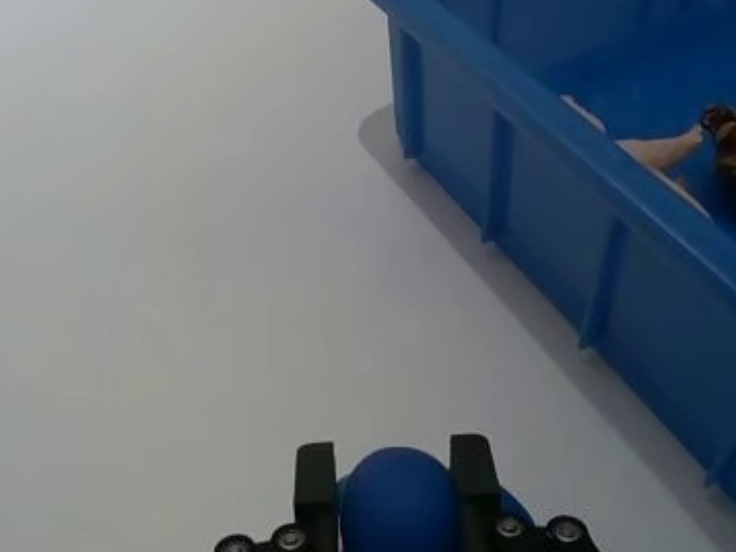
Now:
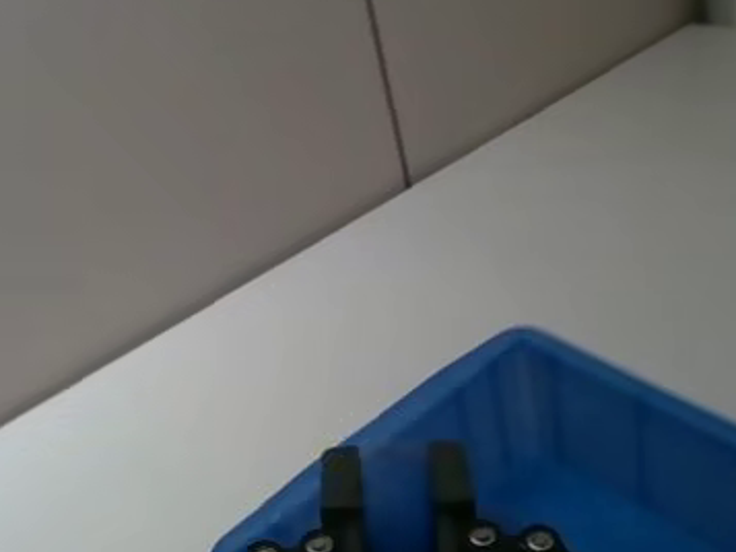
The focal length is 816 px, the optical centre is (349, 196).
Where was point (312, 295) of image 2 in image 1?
out of view
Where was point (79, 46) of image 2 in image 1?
out of view
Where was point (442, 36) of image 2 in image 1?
out of view
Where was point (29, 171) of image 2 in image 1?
out of view
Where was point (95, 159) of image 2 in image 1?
out of view
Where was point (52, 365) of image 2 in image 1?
out of view
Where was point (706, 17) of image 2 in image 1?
out of view
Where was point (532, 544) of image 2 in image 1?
on the gripper
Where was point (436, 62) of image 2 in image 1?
out of view
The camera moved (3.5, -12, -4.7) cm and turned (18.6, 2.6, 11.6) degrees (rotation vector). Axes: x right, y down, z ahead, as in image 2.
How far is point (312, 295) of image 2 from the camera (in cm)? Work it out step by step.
In image 1: out of view, so can't triangulate
Estimated depth: about 56.4 cm
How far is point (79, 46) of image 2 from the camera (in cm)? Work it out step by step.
In image 1: out of view, so can't triangulate
Estimated depth: about 49.0 cm
